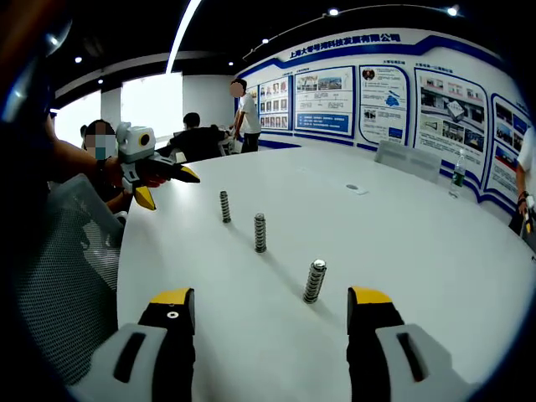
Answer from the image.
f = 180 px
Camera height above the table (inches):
6.8
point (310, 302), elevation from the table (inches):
0.0
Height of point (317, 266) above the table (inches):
2.2
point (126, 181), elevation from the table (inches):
4.4
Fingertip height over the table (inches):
2.3
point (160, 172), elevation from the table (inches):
3.9
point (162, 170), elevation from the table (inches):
4.0
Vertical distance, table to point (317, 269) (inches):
2.2
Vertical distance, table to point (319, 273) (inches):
2.0
